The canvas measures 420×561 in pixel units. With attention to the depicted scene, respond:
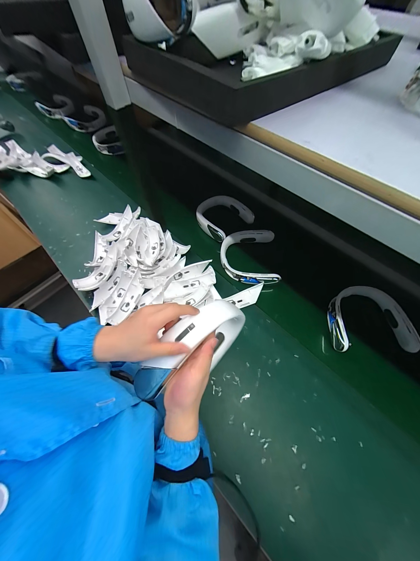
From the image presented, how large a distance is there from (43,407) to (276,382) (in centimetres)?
50.4

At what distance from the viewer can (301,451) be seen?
0.455 m

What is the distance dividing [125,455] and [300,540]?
45.6cm

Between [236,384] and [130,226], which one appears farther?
[130,226]

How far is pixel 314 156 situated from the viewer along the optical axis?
0.778 feet

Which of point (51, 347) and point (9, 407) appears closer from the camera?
point (9, 407)

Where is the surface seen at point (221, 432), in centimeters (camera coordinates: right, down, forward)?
(2.8, 37.2, 47.5)

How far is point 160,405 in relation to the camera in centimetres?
31.1

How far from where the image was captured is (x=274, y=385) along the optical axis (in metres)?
0.520

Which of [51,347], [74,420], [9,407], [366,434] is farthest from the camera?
[366,434]

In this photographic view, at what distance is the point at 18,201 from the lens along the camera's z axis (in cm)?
85.7

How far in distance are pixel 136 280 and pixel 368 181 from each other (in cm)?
57.8

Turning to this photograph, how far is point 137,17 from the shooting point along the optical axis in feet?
1.013

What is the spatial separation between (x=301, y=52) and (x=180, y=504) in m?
0.585

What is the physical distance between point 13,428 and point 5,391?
0.103ft

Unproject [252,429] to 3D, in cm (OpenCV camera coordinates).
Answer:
(10.4, 36.6, 47.6)

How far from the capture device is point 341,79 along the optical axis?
324 millimetres

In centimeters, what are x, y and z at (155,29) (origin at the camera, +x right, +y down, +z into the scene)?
(-8.2, -37.4, 28.9)

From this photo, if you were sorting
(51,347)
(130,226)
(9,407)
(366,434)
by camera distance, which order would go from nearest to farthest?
(9,407), (51,347), (366,434), (130,226)

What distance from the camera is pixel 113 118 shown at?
116.5 cm

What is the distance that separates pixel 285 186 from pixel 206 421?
55.7cm

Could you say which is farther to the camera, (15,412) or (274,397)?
(274,397)

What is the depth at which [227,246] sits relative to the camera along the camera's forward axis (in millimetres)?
734
